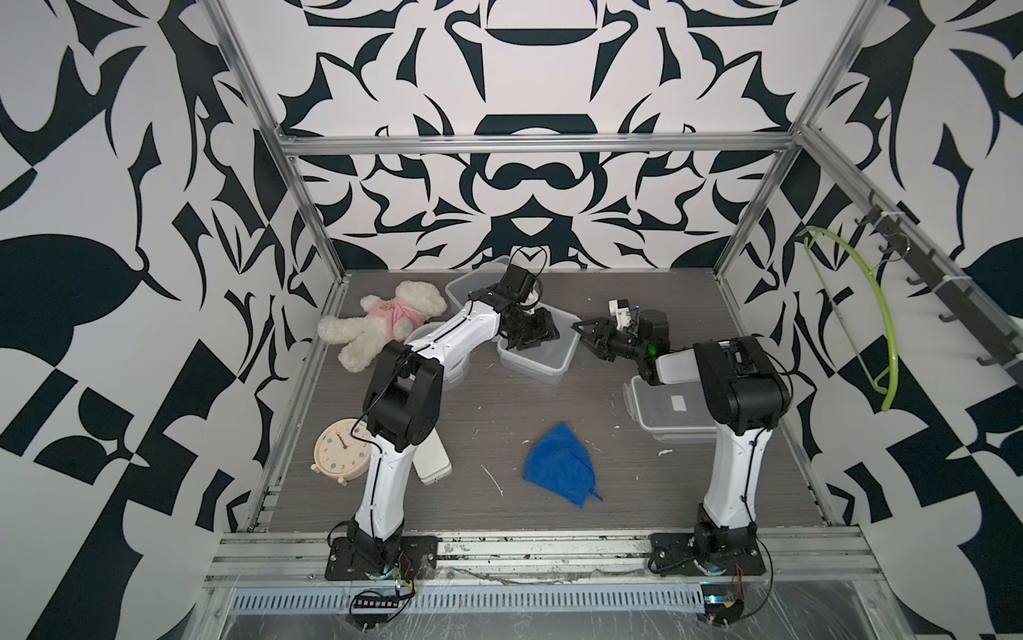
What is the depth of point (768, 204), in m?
1.054
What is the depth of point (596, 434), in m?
0.904
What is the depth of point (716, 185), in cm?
105.6
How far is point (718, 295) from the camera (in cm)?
118.0
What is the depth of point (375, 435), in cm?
57.7
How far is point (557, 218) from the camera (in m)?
1.130
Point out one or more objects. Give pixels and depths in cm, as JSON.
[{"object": "blue cleaning cloth", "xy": [558, 463], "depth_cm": 83.2}, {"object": "green clothes hanger", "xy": [809, 245], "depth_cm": 88.6}]
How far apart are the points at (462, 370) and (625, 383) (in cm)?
39.2
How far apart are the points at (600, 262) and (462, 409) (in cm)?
62.9
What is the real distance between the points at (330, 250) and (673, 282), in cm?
103.1
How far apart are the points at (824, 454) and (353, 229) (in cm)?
129.1
